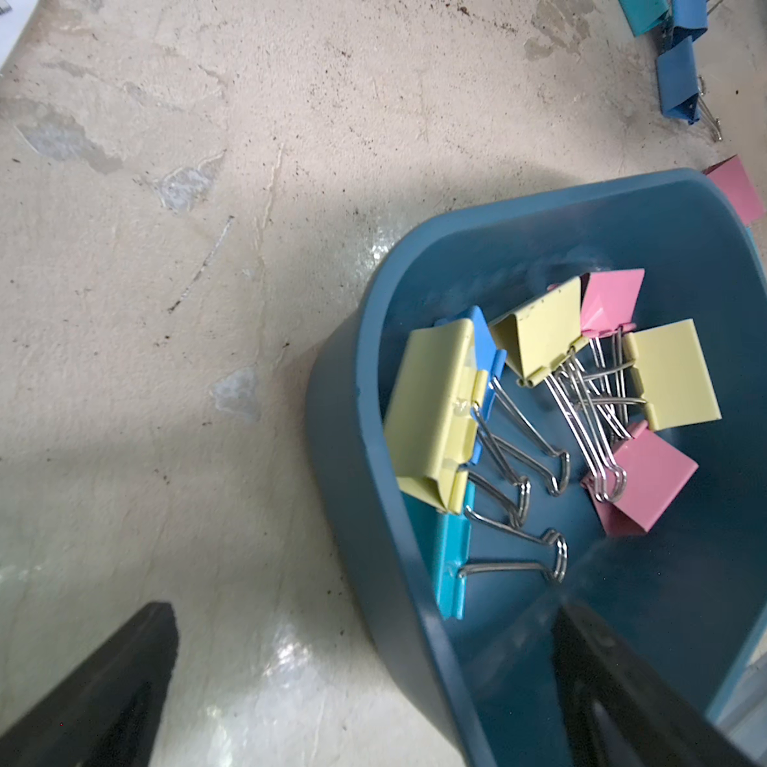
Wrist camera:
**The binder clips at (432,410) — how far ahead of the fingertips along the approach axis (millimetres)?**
52mm

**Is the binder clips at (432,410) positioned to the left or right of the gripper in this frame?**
right

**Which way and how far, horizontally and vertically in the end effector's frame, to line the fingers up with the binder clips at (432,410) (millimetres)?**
right 16mm; up 20mm

